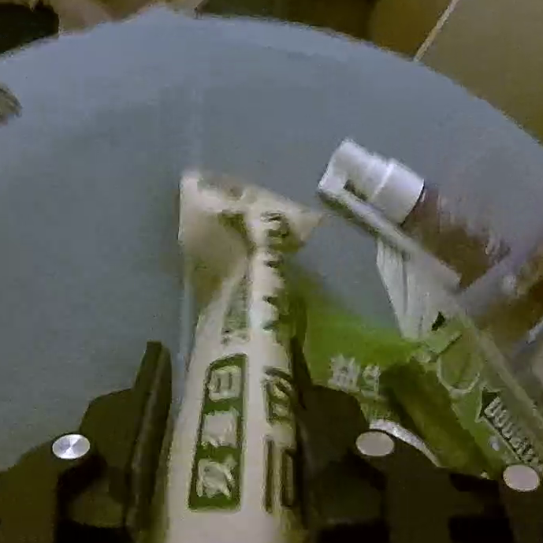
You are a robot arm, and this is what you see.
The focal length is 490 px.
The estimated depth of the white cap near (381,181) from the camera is 188 mm.
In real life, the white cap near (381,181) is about 39 mm long.
